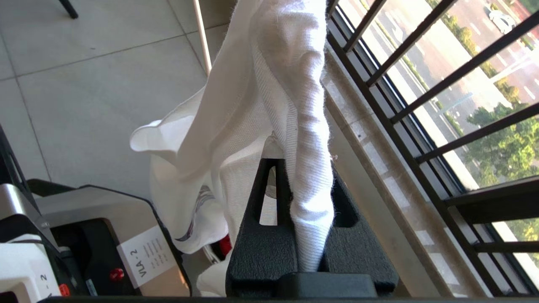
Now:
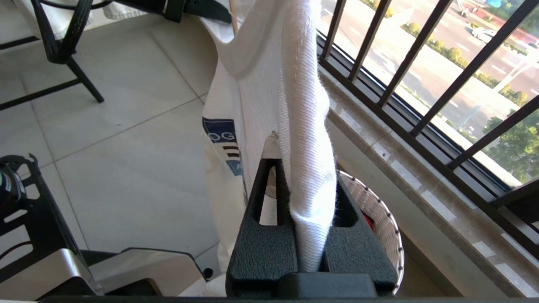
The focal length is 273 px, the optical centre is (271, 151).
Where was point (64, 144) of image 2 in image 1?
[28, 58]
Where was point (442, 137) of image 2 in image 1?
[420, 129]
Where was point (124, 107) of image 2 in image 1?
[101, 29]
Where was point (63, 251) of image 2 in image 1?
[7, 186]
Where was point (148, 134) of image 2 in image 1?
[124, 65]
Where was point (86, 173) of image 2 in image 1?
[52, 96]
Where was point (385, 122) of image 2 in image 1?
[368, 103]
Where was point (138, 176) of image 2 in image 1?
[108, 110]
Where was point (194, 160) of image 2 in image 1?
[170, 103]
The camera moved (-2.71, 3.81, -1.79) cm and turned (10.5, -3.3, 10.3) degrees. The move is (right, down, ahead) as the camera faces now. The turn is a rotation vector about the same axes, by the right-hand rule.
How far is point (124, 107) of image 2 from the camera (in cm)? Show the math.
In image 1: (101, 29)
Lens distortion: small
Corrected for the turn = (101, 29) rotated by (-10.5, 3.3, -10.3) degrees = (117, 115)
Parallax in y = 115 − 107 = 8 px, too small to triangulate
Estimated depth ≈ 119.9 cm
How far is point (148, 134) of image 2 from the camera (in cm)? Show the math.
In image 1: (124, 65)
Lens distortion: small
Corrected for the turn = (124, 65) rotated by (-10.5, 3.3, -10.3) degrees = (140, 143)
Parallax in y = 143 − 134 = 9 px, too small to triangulate
Estimated depth ≈ 112.6 cm
